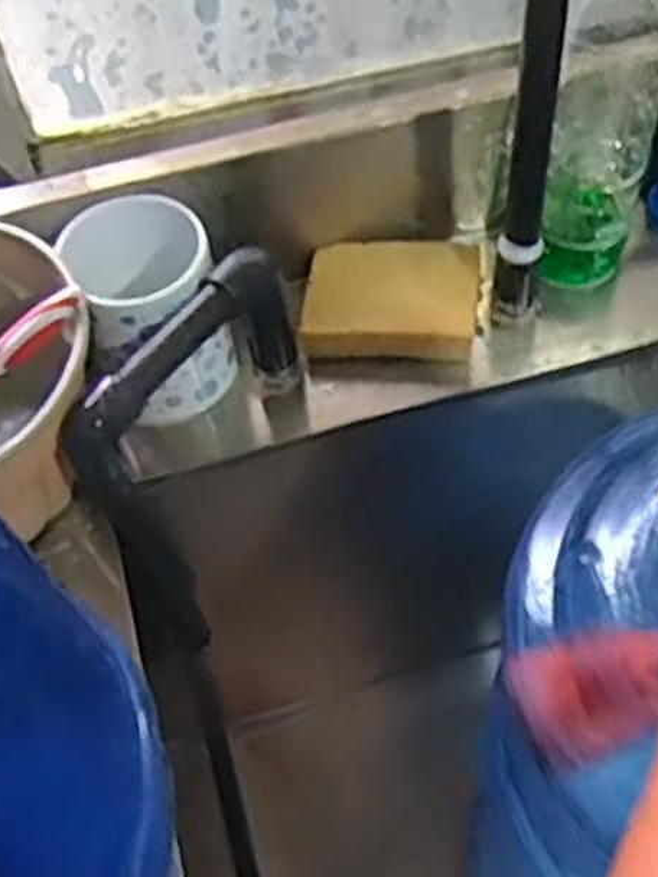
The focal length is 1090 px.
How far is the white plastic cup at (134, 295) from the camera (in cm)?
60.2
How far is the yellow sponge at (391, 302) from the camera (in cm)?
65.2
